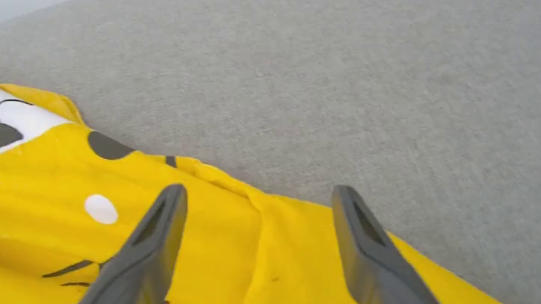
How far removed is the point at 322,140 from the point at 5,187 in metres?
0.185

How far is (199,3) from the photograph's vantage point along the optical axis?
0.320 m

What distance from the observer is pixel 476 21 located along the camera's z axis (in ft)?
0.893

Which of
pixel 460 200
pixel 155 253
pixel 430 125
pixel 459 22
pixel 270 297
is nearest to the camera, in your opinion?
pixel 155 253

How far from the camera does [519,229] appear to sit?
0.193 metres

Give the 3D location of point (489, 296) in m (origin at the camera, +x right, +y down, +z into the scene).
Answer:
(0.106, 0.070, 0.180)

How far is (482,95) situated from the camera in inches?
9.30

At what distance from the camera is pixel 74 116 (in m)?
0.252

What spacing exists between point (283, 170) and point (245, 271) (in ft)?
0.209

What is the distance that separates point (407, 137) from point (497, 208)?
61mm

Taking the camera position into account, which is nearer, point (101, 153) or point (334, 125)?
point (101, 153)

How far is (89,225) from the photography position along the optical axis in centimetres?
19.4

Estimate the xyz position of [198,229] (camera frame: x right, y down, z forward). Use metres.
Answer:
(-0.038, 0.041, 0.193)

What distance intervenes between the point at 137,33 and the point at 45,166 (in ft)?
0.482

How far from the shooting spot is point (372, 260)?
0.082 metres

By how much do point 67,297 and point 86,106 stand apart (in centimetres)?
13.9

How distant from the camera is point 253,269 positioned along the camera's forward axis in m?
0.183

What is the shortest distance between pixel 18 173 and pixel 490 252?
259 millimetres

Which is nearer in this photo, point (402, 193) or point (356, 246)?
point (356, 246)

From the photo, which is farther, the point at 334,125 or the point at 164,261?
the point at 334,125

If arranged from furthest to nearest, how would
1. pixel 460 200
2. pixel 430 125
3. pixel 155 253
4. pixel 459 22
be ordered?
pixel 459 22 > pixel 430 125 > pixel 460 200 > pixel 155 253

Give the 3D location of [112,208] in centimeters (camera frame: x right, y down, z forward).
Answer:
(-8.5, 3.0, 19.7)

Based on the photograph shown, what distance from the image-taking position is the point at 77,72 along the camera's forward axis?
0.288 m
